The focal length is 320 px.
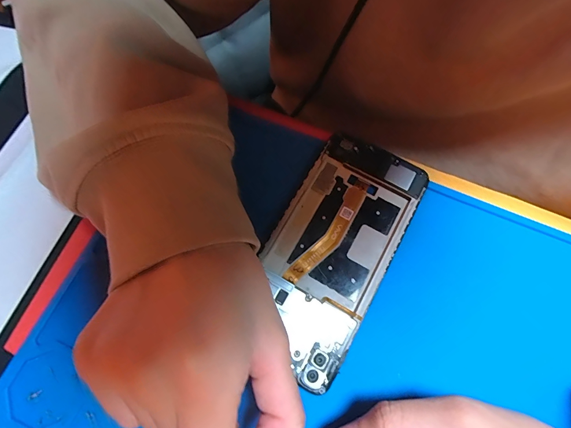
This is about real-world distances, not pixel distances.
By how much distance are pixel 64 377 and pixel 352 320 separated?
163mm

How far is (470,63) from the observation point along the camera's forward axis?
0.228 m

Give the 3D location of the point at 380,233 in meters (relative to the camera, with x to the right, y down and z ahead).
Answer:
(0.059, 0.012, 0.201)

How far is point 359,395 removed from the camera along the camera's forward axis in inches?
6.97

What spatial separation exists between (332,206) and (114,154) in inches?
4.97

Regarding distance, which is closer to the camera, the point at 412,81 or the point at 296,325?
the point at 296,325

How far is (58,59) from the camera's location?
200mm

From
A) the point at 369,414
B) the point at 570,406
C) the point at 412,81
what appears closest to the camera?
the point at 369,414

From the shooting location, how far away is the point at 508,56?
8.22 inches

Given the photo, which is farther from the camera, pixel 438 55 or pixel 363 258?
pixel 438 55

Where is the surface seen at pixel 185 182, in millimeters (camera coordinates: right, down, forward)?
(-50, -16, 163)

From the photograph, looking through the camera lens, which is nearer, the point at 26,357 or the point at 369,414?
the point at 369,414

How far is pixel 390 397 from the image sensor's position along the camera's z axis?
6.95 inches

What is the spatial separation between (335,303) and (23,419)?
0.581 ft

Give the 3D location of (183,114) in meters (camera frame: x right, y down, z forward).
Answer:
(-0.051, -0.050, 0.164)

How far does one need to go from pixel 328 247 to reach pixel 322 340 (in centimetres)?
5.3

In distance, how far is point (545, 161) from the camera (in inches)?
9.54

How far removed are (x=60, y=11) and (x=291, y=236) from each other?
7.56 inches

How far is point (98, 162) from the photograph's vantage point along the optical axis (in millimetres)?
157

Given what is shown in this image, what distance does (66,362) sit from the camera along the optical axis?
18.3 cm

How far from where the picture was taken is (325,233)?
0.201 m

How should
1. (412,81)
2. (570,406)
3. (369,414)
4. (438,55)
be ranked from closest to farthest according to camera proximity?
1. (369,414)
2. (570,406)
3. (438,55)
4. (412,81)

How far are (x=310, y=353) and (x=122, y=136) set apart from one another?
148 mm
